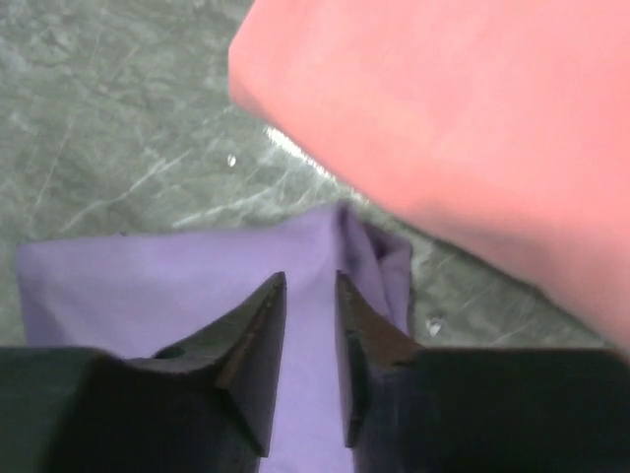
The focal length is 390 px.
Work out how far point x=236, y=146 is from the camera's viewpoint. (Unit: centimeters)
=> 27.2 centimeters
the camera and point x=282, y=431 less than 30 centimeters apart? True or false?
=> true
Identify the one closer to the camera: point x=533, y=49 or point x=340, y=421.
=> point x=533, y=49
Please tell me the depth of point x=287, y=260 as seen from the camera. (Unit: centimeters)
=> 25.8 centimeters
